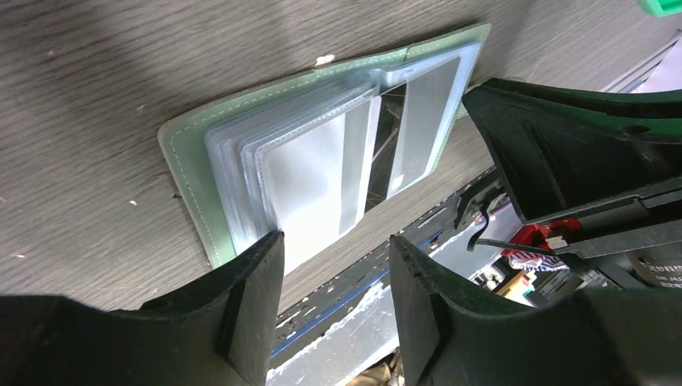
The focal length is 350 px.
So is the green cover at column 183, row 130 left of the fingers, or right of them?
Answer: Left
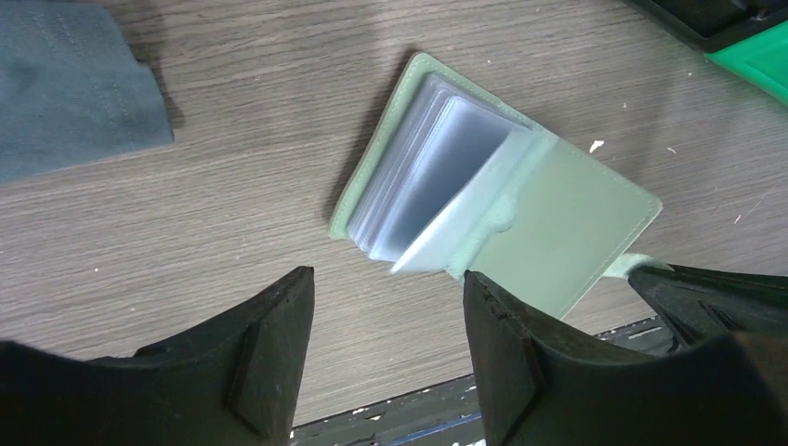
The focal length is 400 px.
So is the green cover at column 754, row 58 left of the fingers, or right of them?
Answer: Right
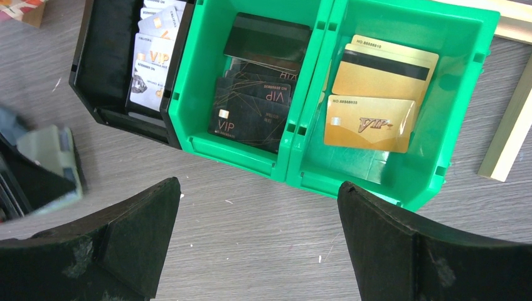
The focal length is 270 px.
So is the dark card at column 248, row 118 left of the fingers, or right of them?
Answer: Left
